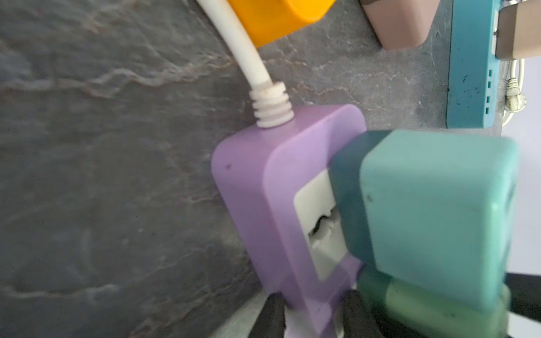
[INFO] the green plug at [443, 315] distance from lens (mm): 68
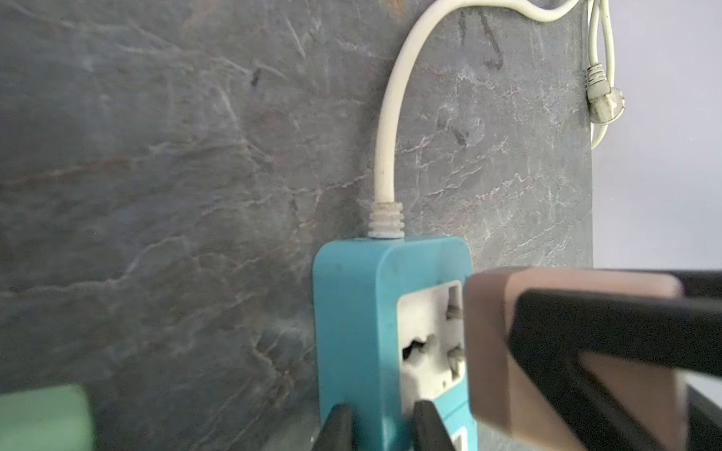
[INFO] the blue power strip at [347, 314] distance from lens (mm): 93
